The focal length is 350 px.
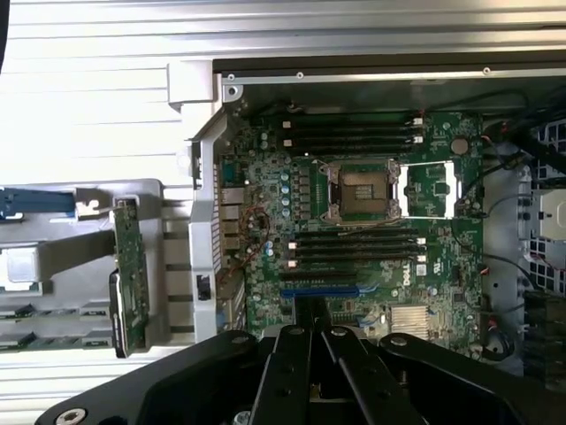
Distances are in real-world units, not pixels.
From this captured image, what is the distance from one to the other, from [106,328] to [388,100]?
16.50 inches

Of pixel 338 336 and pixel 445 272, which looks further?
pixel 445 272

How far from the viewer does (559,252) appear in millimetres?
371

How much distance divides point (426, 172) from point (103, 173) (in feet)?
1.27

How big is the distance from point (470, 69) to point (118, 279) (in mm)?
364

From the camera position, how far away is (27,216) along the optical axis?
0.42 m

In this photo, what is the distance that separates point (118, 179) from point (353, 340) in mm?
398

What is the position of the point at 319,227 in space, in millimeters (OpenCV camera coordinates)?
(43, 12, 407)

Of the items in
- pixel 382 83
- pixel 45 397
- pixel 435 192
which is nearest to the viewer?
pixel 382 83

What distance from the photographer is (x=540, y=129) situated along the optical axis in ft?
1.30

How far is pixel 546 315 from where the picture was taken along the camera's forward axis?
0.35 meters

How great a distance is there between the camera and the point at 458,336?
414 millimetres

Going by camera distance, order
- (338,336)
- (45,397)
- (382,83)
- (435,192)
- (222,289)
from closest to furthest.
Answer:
(338,336), (382,83), (222,289), (435,192), (45,397)

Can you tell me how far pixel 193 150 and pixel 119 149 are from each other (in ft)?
0.67

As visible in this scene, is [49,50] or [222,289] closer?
[222,289]

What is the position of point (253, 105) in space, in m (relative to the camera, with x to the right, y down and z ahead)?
(-0.029, -0.109, 0.342)

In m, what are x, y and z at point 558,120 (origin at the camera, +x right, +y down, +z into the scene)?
(0.301, -0.104, 0.375)

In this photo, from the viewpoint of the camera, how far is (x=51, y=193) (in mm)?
353

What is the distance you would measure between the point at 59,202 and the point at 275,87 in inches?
10.39

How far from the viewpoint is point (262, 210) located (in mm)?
405

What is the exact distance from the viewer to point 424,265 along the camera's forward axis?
40.9cm

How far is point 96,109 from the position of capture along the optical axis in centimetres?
42.0

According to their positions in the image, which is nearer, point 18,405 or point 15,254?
point 15,254
